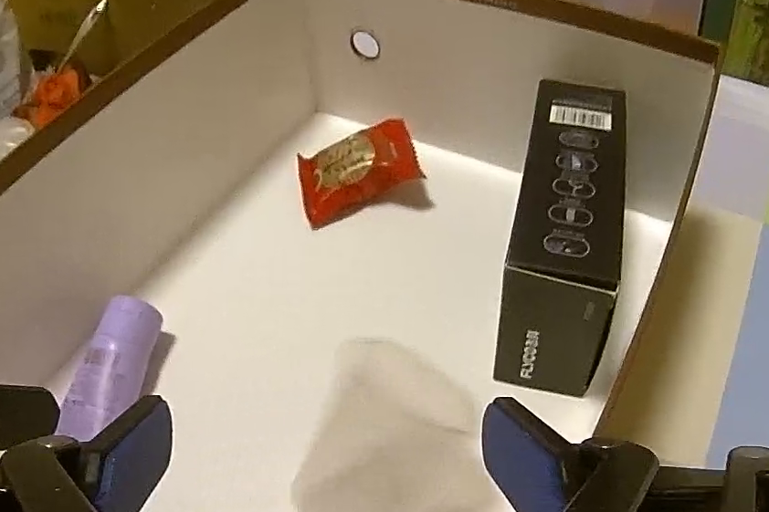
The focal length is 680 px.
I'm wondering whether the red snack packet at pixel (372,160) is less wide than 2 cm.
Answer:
No
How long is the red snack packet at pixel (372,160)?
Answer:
About 6.6 cm
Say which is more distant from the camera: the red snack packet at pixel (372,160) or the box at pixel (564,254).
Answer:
The red snack packet
